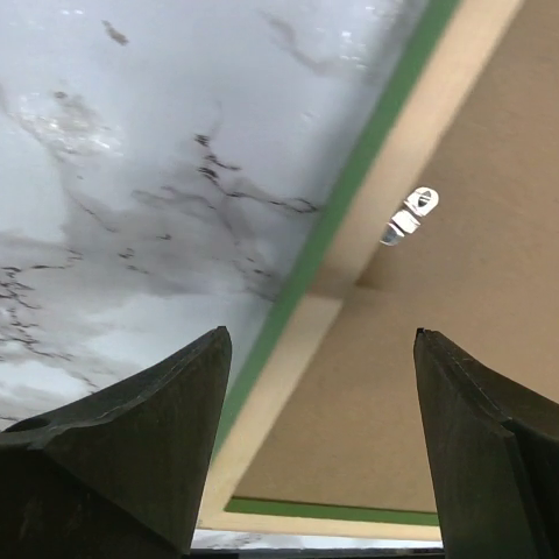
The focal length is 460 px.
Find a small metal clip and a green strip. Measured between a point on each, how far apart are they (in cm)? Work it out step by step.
Small metal clip: at (418, 204), depth ≈ 16.1 cm
Green strip: at (238, 506), depth ≈ 22.1 cm
Gap across the image ≈ 15.7 cm
Depth gap = 22.1 − 16.1 = 6.0 cm
Distance = √(gap across the image² + depth gap²) = √(15.7² + 6.0²) = 16.8 cm
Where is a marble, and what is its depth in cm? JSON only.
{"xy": [162, 142], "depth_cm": 13.4}
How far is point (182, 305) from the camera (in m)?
0.17
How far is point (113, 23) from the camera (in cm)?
11.6
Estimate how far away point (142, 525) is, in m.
0.08
